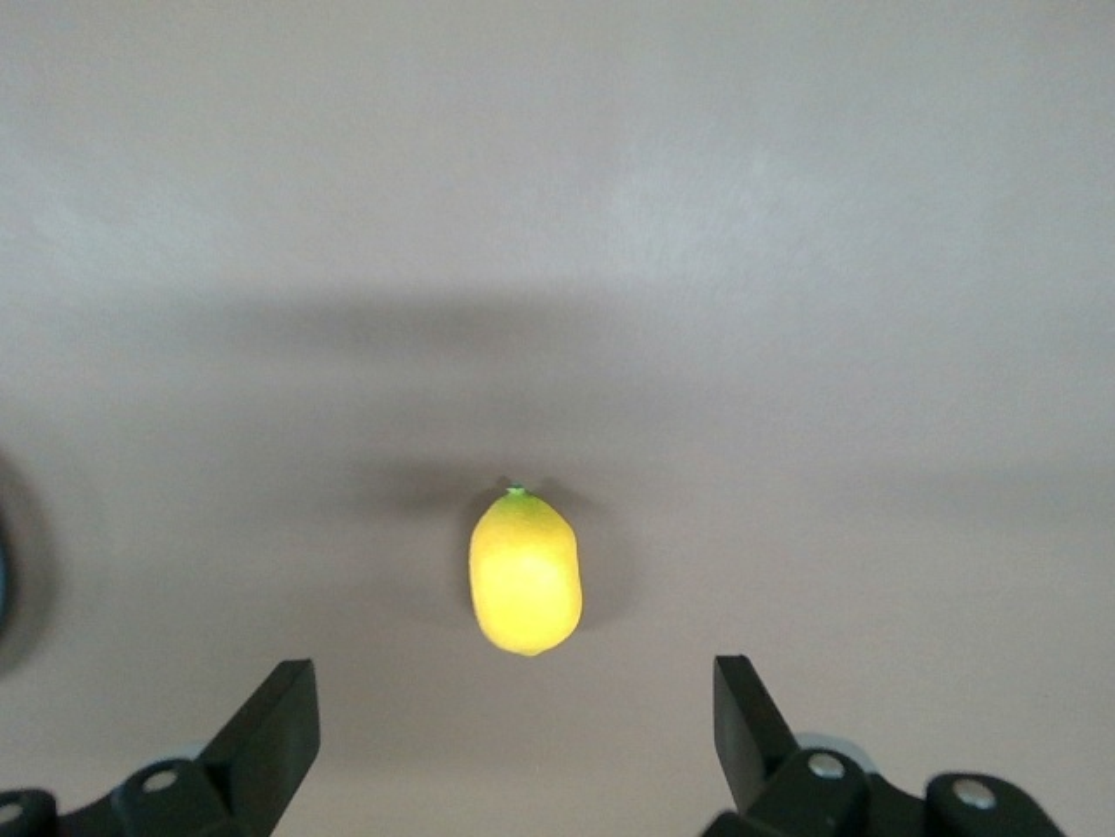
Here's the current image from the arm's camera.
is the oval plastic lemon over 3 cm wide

Yes

